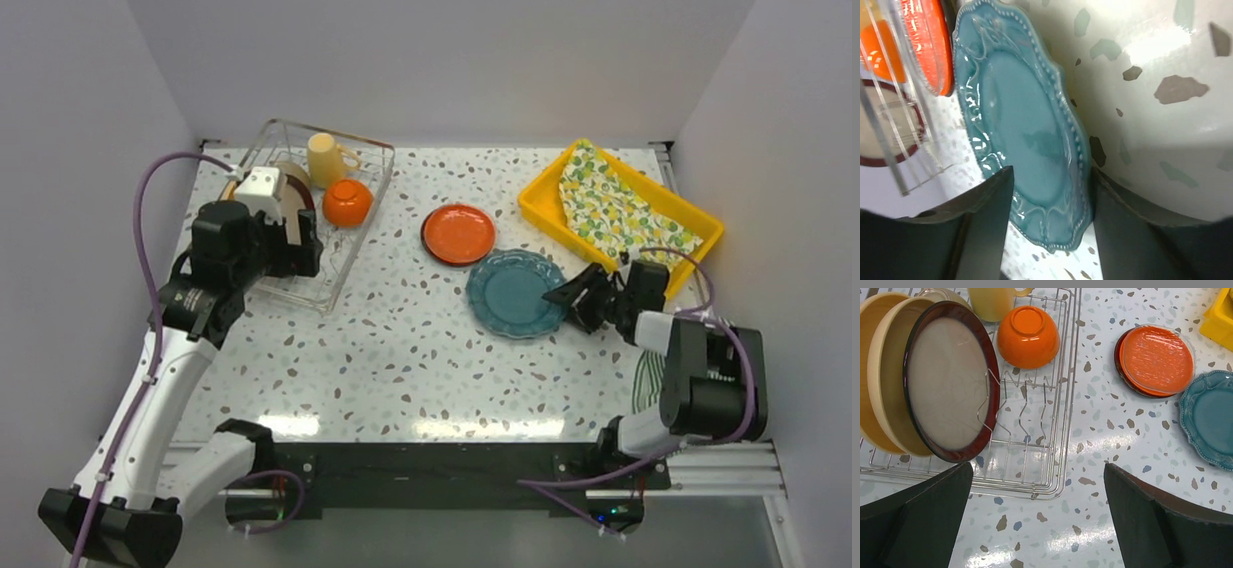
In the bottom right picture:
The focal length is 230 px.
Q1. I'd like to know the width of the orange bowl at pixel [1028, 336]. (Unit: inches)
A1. about 4.2 inches

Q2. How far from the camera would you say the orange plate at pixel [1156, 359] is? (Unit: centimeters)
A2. about 44.8 centimeters

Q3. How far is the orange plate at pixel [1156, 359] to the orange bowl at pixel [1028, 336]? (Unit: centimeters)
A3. about 25.9 centimeters

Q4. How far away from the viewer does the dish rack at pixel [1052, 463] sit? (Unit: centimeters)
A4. about 39.7 centimeters

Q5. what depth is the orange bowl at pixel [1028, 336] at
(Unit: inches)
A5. about 14.6 inches

